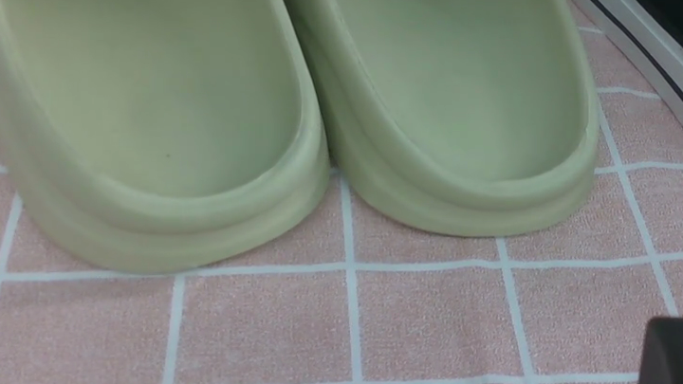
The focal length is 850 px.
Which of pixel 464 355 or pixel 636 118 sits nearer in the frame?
pixel 464 355

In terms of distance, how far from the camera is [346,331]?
0.275 meters

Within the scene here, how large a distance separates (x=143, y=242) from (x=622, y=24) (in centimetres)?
22.6

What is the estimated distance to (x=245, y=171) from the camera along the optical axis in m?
0.298

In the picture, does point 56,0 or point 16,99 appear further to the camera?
point 56,0

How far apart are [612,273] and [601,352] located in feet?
0.112

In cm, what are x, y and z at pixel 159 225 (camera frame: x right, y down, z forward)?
(-5.4, 1.0, 26.6)

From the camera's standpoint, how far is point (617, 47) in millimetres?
385

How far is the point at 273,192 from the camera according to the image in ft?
0.912

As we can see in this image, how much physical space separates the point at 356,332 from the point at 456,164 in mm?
76

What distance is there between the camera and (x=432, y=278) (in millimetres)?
291

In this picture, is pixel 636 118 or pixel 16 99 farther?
pixel 636 118

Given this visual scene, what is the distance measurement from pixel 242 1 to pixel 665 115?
0.601 feet

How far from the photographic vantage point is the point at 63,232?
0.927 feet

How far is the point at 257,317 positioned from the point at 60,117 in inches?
3.76

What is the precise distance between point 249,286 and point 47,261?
0.065m

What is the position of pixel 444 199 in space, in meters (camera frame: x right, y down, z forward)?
(0.035, 0.003, 0.289)

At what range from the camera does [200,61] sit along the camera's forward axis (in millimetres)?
325

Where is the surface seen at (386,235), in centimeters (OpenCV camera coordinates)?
(1.6, 1.5, 30.3)

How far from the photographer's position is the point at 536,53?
343 mm

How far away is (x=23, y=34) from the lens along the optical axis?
1.031ft
